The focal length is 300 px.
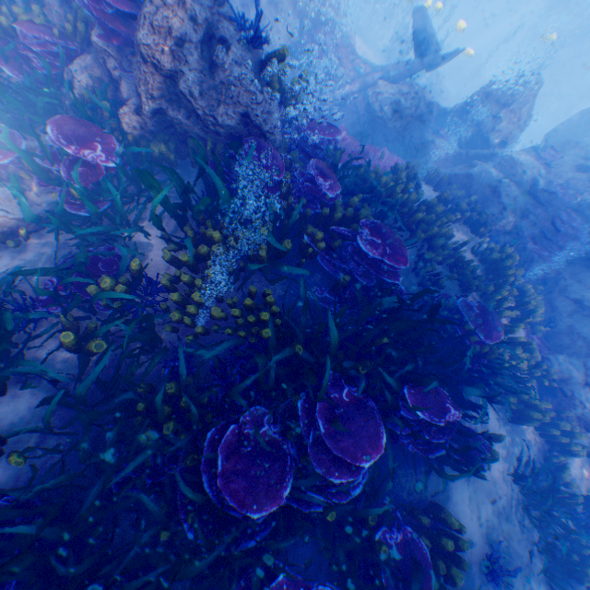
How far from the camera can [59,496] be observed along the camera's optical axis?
337 centimetres

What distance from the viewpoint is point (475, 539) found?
5.27m

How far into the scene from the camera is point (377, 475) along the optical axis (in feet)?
14.7

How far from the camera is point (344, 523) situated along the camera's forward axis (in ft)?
14.3

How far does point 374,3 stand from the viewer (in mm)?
25469

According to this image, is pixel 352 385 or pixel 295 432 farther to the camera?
pixel 352 385

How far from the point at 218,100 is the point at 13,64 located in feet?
14.3

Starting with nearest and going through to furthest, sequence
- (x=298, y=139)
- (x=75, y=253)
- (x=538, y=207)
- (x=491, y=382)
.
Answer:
(x=75, y=253) → (x=491, y=382) → (x=298, y=139) → (x=538, y=207)

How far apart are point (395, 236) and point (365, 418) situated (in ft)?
9.55

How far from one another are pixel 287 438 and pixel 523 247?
34.9ft

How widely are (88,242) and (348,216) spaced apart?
440 centimetres

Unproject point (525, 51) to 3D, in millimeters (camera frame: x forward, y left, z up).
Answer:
(36625, -28556, 30273)

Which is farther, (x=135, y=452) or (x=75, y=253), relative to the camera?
(x=75, y=253)

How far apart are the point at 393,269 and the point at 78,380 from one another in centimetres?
479

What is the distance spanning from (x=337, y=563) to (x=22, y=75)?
9.85 meters

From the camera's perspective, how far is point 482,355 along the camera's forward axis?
5.93 metres

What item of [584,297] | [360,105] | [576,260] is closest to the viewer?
[584,297]

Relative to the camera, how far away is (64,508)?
323 cm

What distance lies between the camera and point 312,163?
211 inches

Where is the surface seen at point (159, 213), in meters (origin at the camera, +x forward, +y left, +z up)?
(5.06, 2.32, 1.40)

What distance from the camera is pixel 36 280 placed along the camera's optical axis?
4398 millimetres

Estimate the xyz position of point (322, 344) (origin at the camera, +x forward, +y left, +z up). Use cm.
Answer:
(471, -43, -79)

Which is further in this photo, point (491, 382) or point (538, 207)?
point (538, 207)
